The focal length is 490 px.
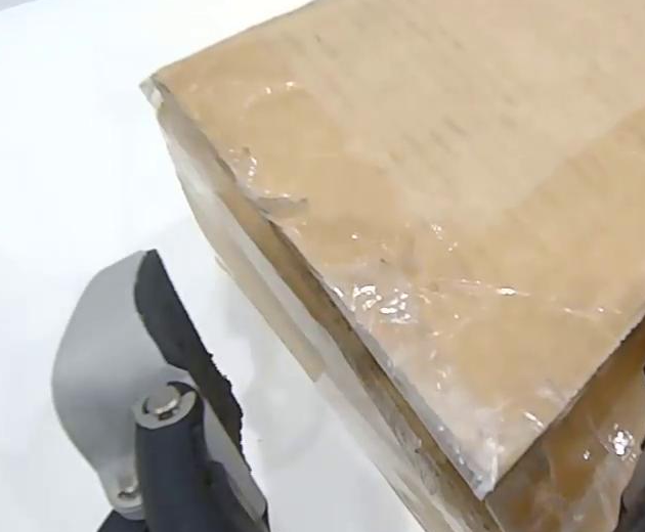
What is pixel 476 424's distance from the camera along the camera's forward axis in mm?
90

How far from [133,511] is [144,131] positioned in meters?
0.24

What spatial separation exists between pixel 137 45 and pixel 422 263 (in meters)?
0.26

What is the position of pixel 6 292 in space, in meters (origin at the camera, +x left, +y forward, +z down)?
(0.149, 0.264, 0.012)

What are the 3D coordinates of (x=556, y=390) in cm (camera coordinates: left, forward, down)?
(-4.7, 9.3, 2.6)

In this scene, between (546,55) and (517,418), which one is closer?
(517,418)

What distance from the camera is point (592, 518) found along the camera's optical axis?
99 millimetres

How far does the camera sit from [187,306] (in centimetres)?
27.1

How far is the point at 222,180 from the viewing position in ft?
0.39

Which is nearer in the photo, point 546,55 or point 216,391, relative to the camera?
point 216,391

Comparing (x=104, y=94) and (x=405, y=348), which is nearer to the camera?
(x=405, y=348)

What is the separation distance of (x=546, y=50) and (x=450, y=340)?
0.09 meters

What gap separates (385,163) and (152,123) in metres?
0.21

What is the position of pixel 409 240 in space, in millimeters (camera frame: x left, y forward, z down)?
(-19, 106, -5)

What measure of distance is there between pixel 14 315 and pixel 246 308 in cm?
10.5

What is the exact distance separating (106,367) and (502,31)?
5.01 inches

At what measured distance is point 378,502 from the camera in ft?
0.84

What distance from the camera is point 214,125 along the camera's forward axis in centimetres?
11.8

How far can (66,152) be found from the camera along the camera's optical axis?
28.2 centimetres

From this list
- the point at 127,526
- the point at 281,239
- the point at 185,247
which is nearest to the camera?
the point at 127,526

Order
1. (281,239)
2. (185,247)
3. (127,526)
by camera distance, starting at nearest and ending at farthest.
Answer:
(127,526)
(281,239)
(185,247)

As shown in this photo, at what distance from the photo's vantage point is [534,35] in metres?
0.13

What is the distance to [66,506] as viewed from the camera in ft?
0.80
